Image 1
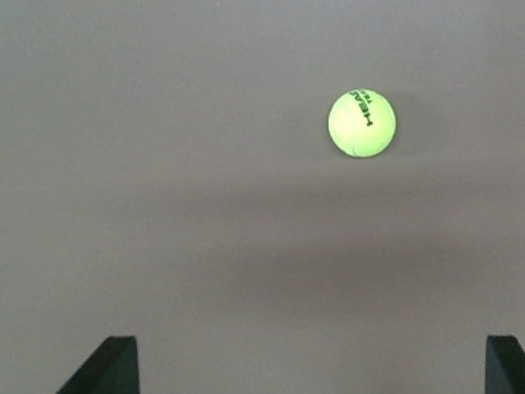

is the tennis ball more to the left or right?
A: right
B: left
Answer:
A: right
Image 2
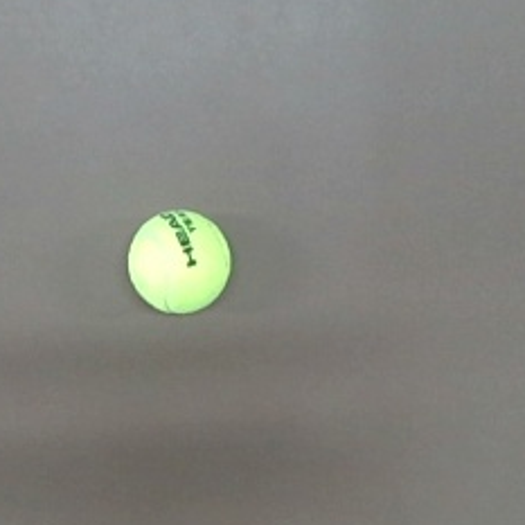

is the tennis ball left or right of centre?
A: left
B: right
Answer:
A: left
